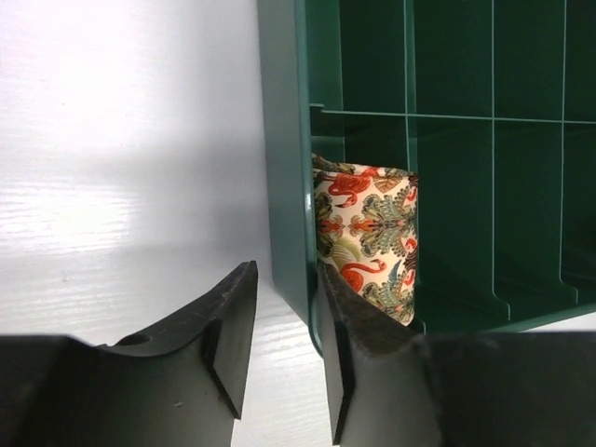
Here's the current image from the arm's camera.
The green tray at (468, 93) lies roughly 0.159 m from the fingertips.
